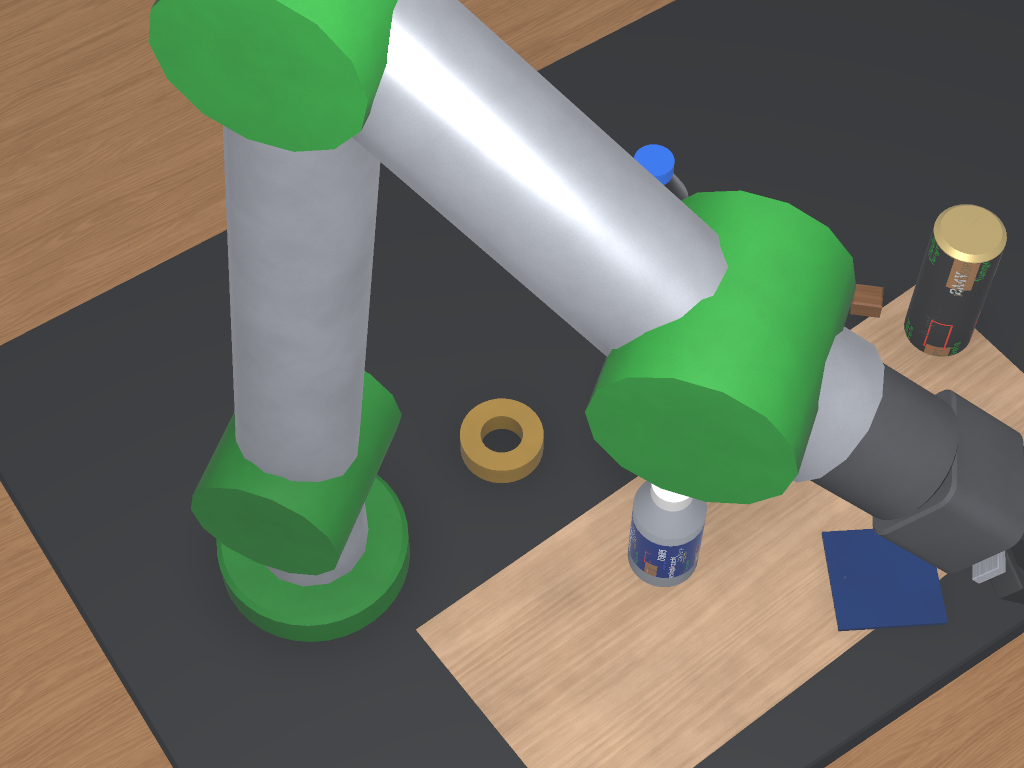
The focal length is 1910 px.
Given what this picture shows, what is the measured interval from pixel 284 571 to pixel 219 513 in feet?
0.232

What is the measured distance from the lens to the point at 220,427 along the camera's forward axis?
4.802ft

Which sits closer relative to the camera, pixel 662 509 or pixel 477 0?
pixel 662 509

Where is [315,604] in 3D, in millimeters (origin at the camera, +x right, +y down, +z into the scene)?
(-138, 155, 1346)

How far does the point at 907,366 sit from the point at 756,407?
2.143 ft

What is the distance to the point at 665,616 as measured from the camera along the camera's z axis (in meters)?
1.379

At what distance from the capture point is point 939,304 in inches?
56.59

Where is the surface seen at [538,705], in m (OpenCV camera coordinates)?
(0.019, 0.226, 1.342)

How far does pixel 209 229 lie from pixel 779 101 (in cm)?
123.7

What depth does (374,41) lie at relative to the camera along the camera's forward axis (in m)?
0.834

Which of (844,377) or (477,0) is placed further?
(477,0)

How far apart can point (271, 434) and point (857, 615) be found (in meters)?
0.464

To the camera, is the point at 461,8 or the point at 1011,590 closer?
the point at 461,8

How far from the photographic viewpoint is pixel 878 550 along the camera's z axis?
4.603ft

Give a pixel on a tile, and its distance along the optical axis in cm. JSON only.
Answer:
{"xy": [880, 583], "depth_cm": 138.9}

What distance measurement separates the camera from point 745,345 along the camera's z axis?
88.0cm

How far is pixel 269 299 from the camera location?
104.0 centimetres

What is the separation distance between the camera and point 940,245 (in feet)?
4.569
